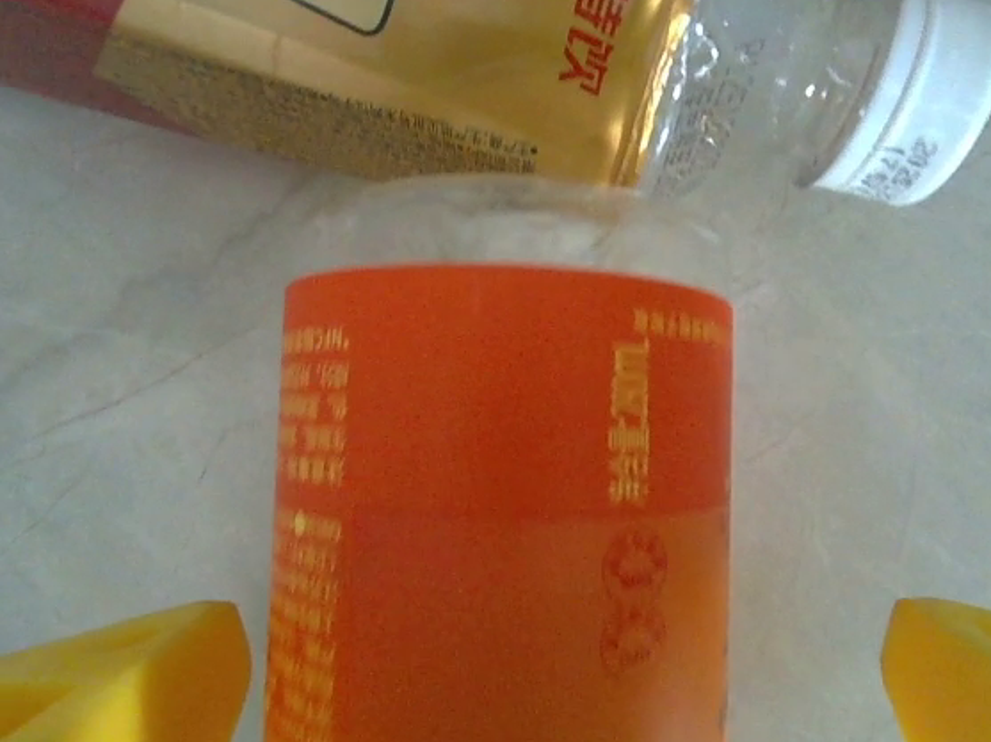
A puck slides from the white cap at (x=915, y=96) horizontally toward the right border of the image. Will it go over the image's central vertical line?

no

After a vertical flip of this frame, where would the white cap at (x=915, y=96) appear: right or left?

right

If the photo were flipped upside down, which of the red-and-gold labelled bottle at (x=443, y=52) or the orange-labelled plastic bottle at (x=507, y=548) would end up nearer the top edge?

the orange-labelled plastic bottle

